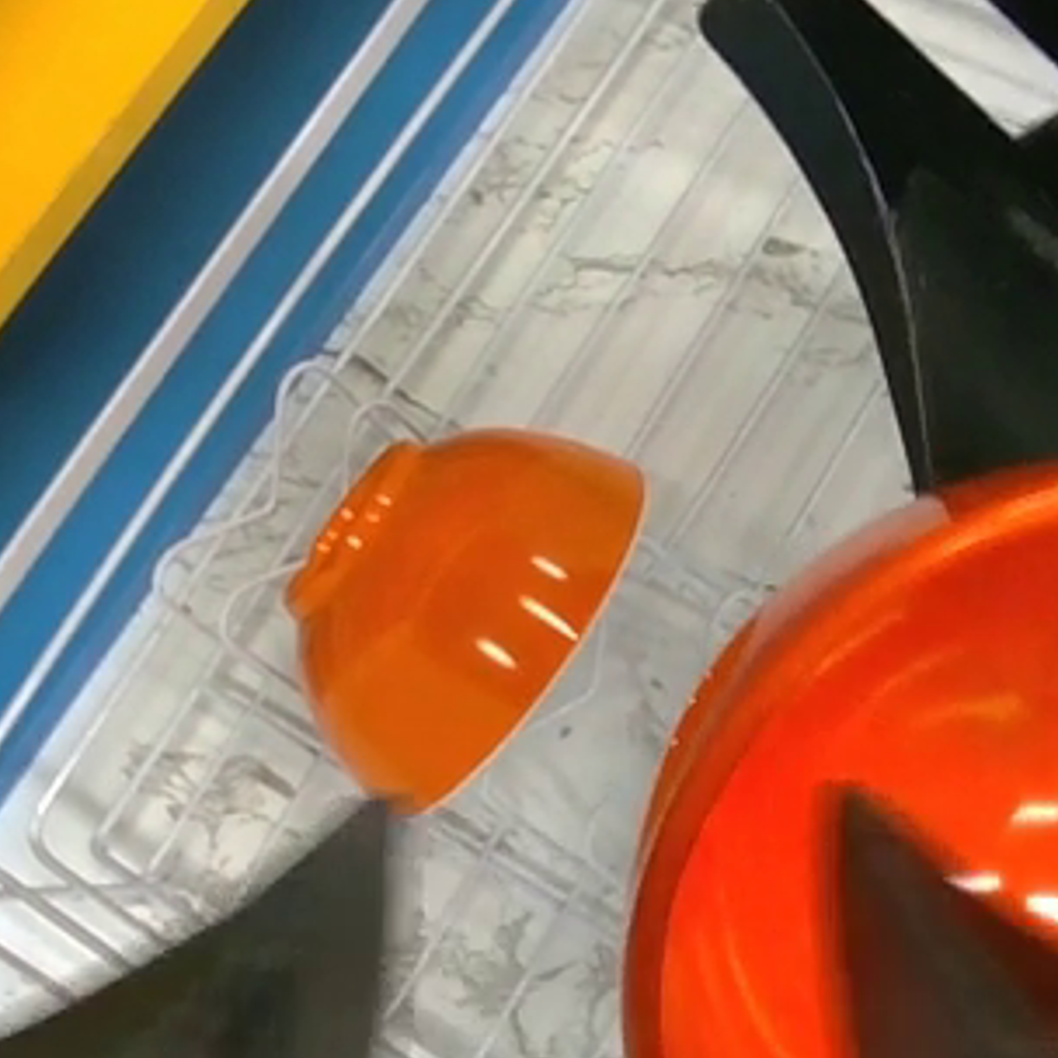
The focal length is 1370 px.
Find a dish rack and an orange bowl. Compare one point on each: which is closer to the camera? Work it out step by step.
Dish rack: at (621, 280), depth ≈ 47.8 cm
Orange bowl: at (464, 562), depth ≈ 33.9 cm
Depths: 33.9 < 47.8
Answer: orange bowl
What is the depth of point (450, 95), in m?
0.498
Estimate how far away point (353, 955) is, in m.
0.125
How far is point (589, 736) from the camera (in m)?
0.438
